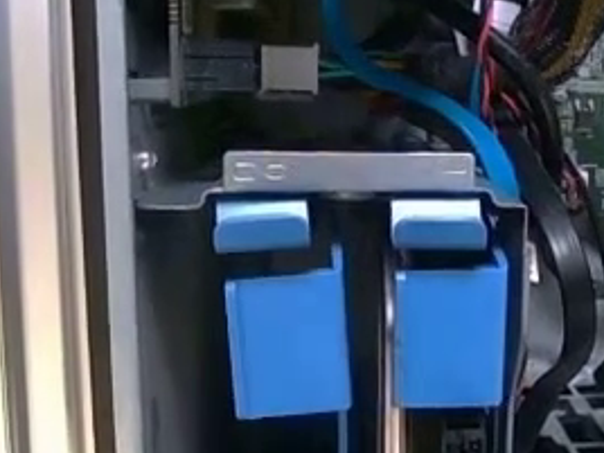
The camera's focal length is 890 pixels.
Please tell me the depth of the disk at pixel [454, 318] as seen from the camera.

15.9 centimeters.

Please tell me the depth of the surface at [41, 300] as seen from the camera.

32.2 centimeters.

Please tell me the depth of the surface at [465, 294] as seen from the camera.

15.8 centimeters.

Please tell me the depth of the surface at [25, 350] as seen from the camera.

32.5 centimeters.

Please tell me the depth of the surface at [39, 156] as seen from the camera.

31.4 centimeters.

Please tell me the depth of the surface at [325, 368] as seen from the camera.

16.2 centimeters.

